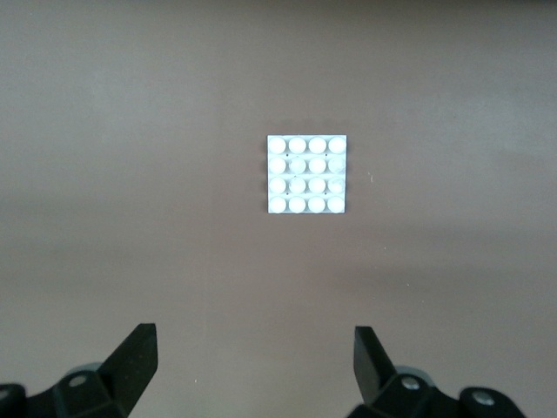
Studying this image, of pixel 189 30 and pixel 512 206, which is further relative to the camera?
pixel 512 206

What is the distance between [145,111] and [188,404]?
0.54 meters

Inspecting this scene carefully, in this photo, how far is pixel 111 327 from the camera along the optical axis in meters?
0.61

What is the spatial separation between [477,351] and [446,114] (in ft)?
1.40

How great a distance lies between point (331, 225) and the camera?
573 millimetres

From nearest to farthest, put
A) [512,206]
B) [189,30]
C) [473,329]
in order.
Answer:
[189,30]
[512,206]
[473,329]

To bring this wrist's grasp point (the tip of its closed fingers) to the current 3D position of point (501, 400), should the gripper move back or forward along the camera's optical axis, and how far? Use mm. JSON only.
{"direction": "back", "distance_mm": 67}

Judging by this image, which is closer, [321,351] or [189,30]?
[189,30]

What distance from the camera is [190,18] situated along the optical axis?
52.2 cm

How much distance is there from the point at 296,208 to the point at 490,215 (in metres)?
0.33

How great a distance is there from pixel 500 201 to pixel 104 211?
672 millimetres

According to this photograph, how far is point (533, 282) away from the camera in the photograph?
1.912ft

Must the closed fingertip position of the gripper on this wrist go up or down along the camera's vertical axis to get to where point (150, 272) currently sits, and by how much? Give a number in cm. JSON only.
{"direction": "down", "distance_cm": 4.9}

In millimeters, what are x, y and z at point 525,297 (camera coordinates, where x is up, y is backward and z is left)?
(-153, -587, -430)

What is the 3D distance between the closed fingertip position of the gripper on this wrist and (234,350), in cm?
49.6

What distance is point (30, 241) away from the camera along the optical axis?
23.05 inches

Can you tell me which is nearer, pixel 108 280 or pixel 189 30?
pixel 189 30

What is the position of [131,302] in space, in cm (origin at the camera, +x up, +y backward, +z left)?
(-16.5, -60.1, 26.7)

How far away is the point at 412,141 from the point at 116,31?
1.653ft

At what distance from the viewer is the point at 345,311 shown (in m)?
0.60

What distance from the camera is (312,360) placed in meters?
0.61

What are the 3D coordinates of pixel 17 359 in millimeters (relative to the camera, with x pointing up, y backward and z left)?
(-277, -622, 490)

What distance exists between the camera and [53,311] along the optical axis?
606 mm

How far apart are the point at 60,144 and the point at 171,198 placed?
20.4 cm

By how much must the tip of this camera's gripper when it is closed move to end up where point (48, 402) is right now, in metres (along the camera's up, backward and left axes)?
(0.004, 0.067, 0.057)

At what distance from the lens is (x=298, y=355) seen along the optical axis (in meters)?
0.61

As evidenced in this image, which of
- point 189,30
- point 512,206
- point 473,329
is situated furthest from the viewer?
point 473,329
